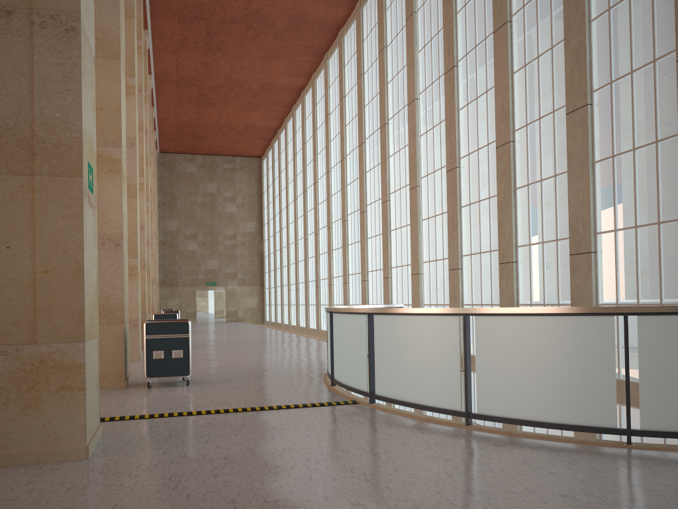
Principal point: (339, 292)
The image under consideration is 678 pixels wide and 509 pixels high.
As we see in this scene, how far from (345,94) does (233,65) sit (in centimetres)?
950

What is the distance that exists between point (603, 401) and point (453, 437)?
1992 mm

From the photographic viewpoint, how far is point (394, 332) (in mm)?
10018

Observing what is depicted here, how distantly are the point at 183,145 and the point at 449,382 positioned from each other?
174 ft

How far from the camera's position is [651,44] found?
40.0 ft

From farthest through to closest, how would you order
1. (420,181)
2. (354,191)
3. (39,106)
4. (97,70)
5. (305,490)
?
(354,191) → (420,181) → (97,70) → (39,106) → (305,490)

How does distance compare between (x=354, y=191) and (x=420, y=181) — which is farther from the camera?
(x=354, y=191)

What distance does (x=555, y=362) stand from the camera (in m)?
7.87

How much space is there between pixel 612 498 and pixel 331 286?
30749 mm

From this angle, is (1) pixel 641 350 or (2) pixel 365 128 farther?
(2) pixel 365 128

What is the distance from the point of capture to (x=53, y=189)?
7.26 m

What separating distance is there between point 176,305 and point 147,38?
31.3 meters

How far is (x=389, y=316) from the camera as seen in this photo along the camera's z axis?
400 inches

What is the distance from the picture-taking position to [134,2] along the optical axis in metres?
20.4

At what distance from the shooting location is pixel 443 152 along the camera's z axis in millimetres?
21467

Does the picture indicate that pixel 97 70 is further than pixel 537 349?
Yes

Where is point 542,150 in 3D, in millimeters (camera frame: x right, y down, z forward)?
(5484, -3826, 15783)

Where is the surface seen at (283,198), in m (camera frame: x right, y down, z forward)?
(-4.84, -8.26, 51.27)

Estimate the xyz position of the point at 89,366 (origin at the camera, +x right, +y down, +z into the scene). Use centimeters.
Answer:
(-327, 96, 769)

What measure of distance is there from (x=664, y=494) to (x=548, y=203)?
11133 mm

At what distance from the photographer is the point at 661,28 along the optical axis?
11931 mm

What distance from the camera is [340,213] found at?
1351 inches

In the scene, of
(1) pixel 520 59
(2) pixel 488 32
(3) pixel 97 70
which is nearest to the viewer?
(3) pixel 97 70
